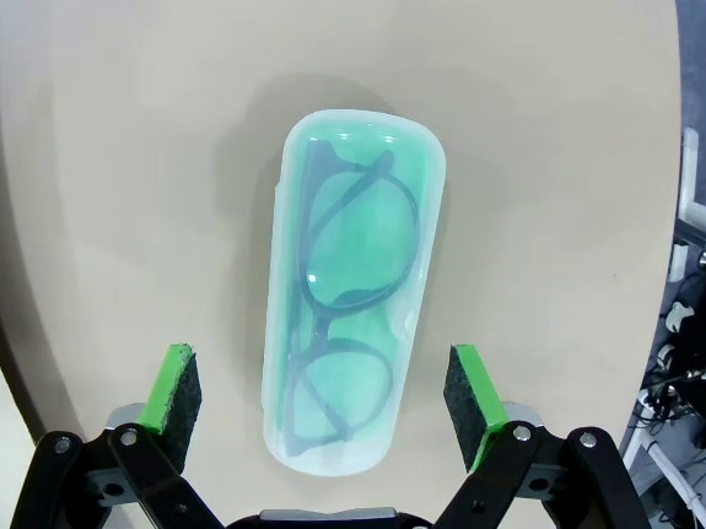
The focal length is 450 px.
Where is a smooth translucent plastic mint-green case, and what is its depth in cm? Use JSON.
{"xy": [360, 188], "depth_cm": 16.4}
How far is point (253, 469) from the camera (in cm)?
23.1
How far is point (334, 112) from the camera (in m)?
0.17
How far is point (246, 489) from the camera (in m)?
0.24
